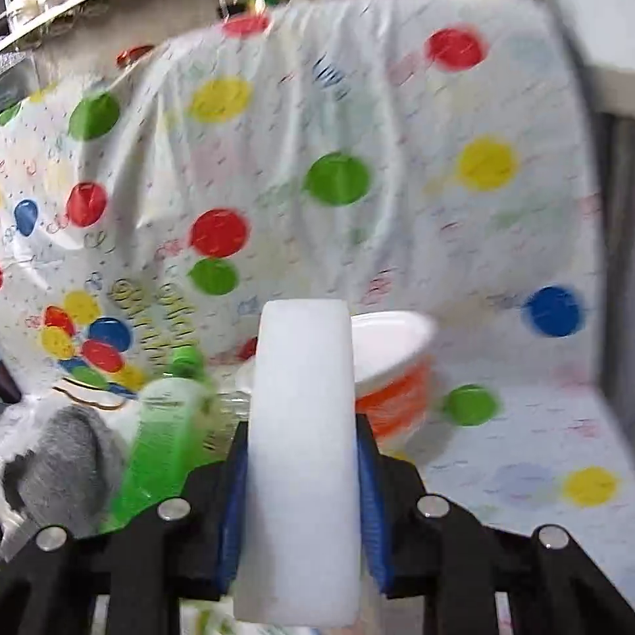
Input: More than 4.7 cm wide: is that true of the white foam block near x=303, y=458? Yes or no?
Output: no
Input: Which has the larger distance to the camera, the cloth near x=63, y=471 or the white foam block near x=303, y=458?
Output: The cloth is deeper.
